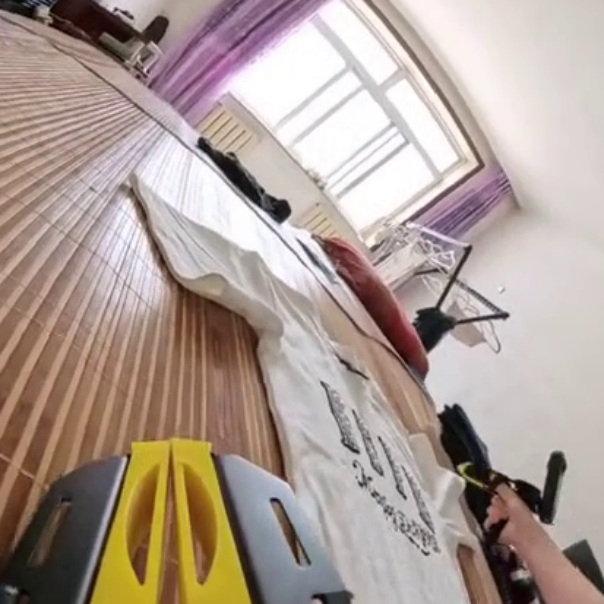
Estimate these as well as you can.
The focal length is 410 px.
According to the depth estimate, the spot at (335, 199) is 5.64 meters from the camera.
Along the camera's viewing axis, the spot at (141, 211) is 0.46 meters out.
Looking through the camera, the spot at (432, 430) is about 1.29 meters away.
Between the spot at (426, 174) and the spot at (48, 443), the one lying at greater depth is the spot at (426, 174).
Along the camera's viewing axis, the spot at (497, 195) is 5.96 meters out.
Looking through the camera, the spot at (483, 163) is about 5.75 meters away.
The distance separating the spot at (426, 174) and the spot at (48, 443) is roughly 6.29 meters.
